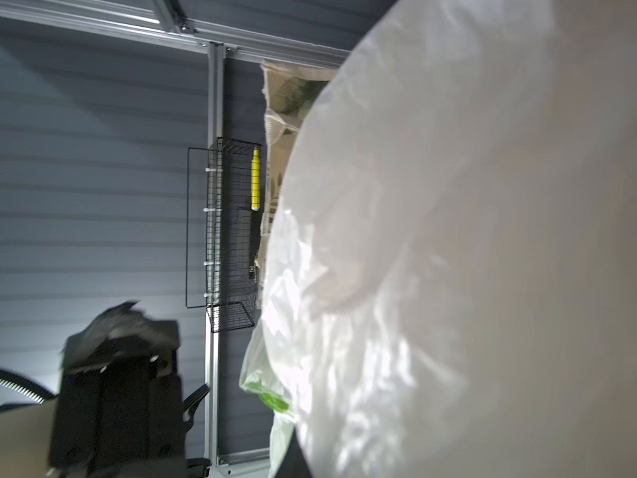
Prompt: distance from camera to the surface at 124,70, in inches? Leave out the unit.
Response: 23.9

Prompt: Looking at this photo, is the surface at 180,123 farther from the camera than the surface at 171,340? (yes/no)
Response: Yes

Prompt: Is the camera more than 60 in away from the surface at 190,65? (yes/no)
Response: No

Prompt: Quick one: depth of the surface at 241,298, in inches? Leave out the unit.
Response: 28.0

